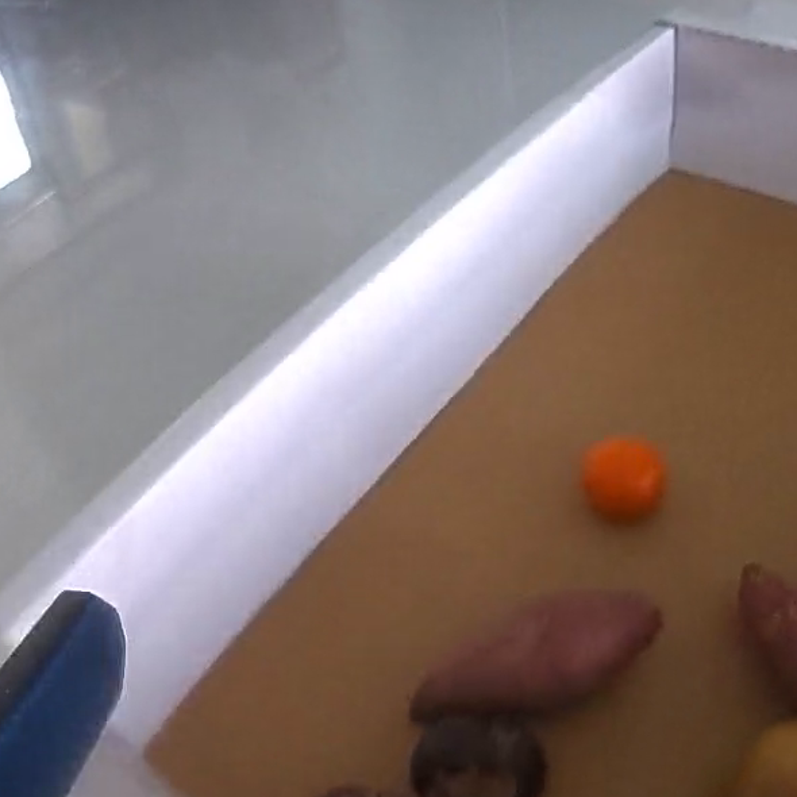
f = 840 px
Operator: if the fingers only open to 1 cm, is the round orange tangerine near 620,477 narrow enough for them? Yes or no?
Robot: no
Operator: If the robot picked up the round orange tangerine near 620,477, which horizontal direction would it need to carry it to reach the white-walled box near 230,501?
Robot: left
